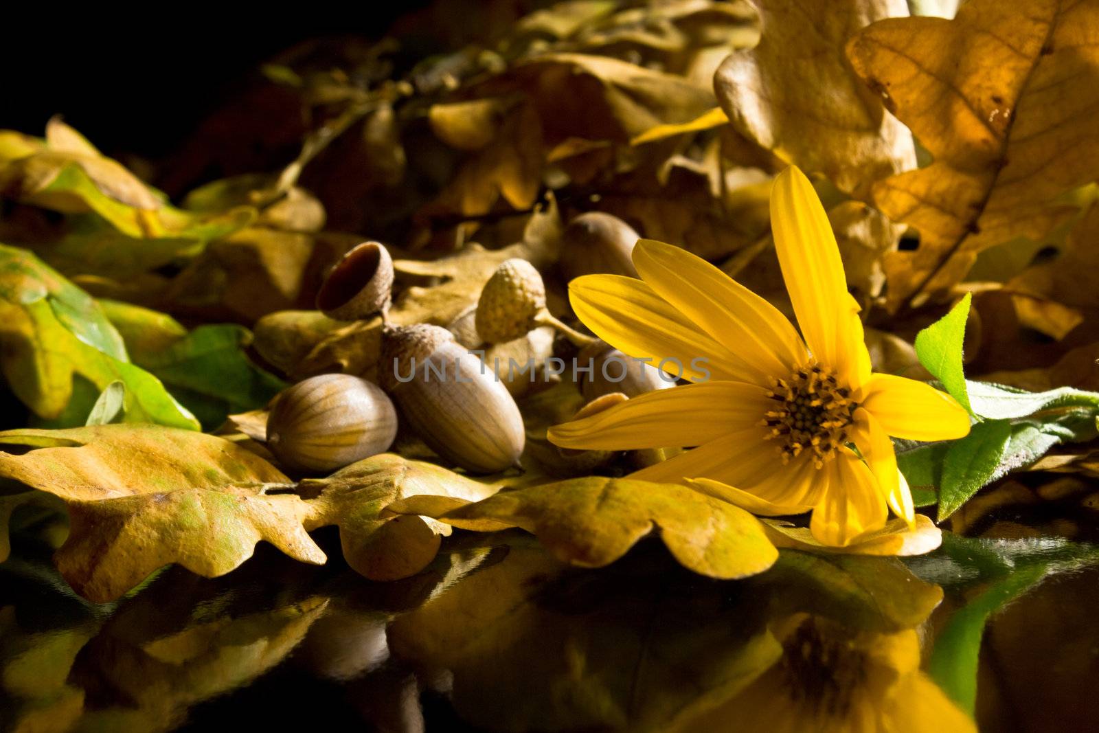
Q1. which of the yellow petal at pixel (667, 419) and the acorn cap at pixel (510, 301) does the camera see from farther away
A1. acorn cap

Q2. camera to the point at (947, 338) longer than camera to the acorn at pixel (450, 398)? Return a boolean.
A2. False

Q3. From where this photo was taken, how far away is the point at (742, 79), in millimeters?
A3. 250

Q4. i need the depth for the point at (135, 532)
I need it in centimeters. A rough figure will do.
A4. 20

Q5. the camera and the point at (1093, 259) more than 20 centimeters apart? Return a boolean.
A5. True

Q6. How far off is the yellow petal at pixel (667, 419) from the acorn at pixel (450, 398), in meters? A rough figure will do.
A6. 0.04

